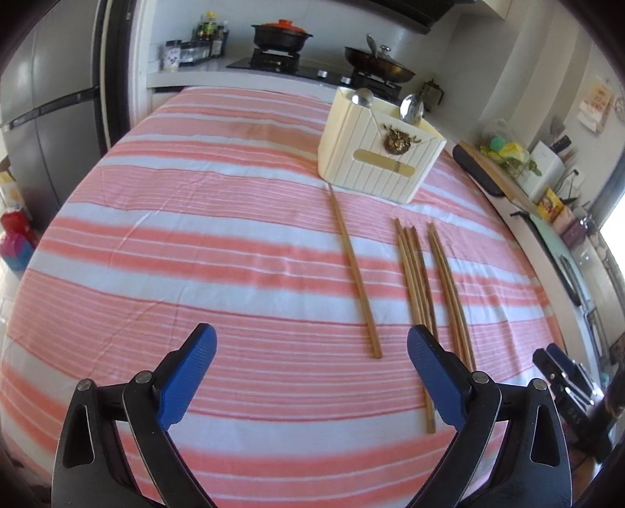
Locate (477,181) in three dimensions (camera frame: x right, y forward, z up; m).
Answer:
(0.485, 0.550, 0.223)

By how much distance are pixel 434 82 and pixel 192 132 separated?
131.8 centimetres

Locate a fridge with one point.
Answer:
(42,117)

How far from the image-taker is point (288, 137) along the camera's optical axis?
39.4cm

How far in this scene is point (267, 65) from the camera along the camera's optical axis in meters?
0.67

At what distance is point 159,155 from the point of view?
0.924ft

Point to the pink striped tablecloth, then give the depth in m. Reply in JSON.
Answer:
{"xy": [195, 234], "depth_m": 0.219}

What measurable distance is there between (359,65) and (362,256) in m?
0.90

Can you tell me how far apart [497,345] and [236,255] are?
1.101ft

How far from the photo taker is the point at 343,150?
294 millimetres

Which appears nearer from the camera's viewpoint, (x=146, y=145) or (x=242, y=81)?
(x=146, y=145)

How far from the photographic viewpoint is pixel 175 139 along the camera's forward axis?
12.45 inches

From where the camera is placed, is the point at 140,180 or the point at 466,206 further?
the point at 466,206

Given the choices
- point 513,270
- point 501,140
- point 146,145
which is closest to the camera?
point 146,145

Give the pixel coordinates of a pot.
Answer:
(281, 33)

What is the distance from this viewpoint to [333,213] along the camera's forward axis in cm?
29.1

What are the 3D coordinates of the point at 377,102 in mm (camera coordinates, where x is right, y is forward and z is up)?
(113, 334, 264)

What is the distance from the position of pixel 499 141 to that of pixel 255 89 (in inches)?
36.72

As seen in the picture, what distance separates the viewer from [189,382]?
0.252ft

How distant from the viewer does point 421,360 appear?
9.3 cm

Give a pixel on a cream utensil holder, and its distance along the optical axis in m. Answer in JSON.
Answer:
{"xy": [374, 156], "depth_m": 0.297}
